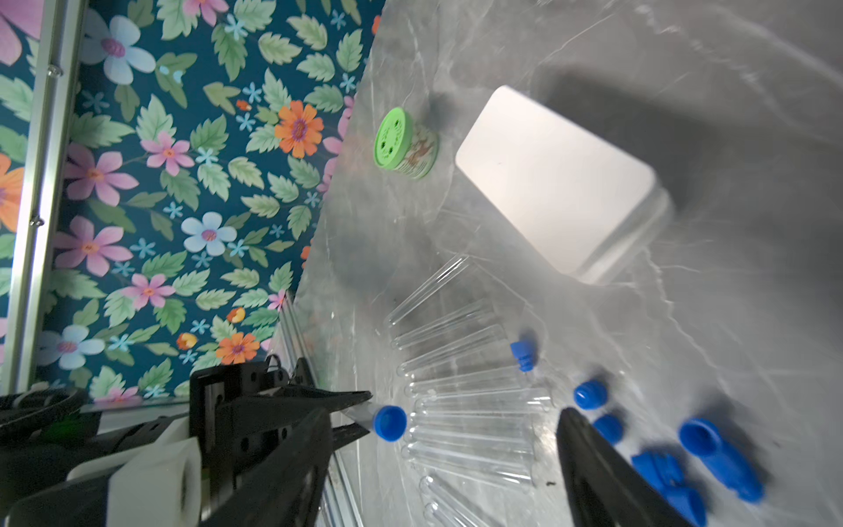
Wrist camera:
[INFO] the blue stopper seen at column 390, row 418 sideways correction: 2.5 centimeters left
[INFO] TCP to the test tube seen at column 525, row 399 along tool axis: 9.5 centimeters
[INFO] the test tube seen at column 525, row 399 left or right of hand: right
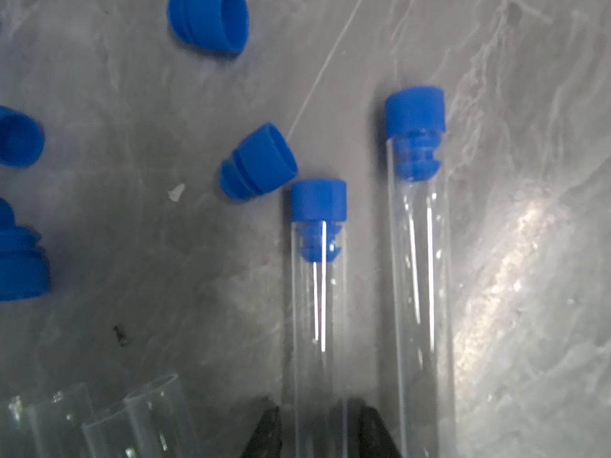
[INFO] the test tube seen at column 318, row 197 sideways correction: 0.2 centimeters left
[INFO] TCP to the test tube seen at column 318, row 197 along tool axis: 1.9 centimeters
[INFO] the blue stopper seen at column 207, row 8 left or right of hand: left
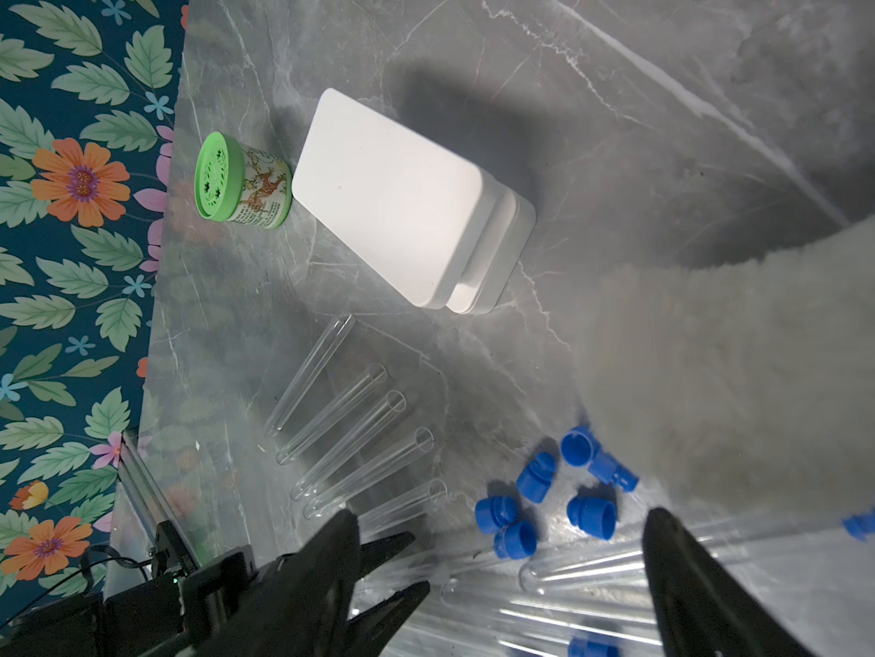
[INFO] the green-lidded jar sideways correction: 20.4 centimeters left
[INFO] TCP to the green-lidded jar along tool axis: 24.9 centimeters
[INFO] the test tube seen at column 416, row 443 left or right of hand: left
